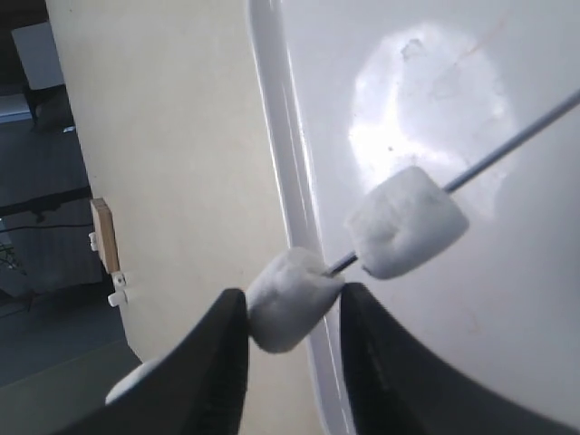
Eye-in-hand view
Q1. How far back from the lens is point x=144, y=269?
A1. 0.588 meters, roughly.

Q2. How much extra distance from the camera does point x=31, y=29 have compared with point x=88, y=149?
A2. 0.645 meters.

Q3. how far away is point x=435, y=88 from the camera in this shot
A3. It's about 0.146 meters away.

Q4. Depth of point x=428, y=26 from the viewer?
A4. About 0.143 meters.

